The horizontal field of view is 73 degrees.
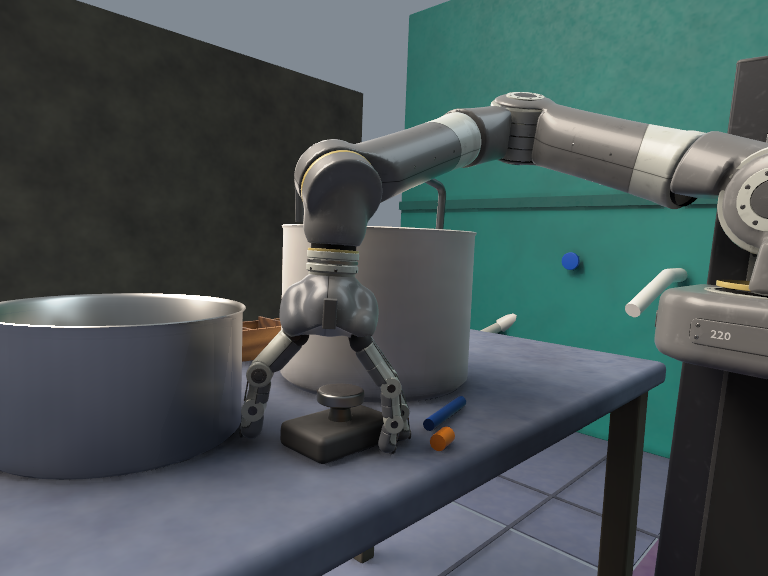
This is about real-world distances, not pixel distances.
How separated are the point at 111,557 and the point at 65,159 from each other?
3862mm

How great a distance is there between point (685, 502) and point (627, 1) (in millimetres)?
2799

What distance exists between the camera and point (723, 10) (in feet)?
7.958

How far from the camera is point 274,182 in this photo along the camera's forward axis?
4.743 m

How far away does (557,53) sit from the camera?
2.987 metres

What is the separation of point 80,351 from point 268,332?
1.798 feet

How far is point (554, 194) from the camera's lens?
303.2cm

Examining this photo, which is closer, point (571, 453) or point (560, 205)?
point (571, 453)

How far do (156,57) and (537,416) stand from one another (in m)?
4.169

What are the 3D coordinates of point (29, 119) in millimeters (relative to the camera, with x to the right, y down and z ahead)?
(-2302, -1094, 3359)

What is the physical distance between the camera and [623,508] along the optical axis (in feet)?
3.649

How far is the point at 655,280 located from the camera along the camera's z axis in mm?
2382

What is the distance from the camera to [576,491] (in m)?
2.264

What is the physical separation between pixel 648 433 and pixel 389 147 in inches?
105.97

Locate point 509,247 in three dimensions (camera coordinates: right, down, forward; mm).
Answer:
(788, -254, 3249)

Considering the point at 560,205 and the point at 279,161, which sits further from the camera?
the point at 279,161

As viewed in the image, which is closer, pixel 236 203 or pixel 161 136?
pixel 161 136

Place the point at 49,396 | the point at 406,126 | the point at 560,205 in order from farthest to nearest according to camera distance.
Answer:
1. the point at 406,126
2. the point at 560,205
3. the point at 49,396

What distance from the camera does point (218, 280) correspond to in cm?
442.6

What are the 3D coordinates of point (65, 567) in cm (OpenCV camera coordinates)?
(-22.7, 19.9, 36.9)

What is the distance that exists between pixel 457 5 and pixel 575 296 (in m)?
2.082

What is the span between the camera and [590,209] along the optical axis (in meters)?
2.890

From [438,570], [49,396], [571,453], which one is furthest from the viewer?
[571,453]
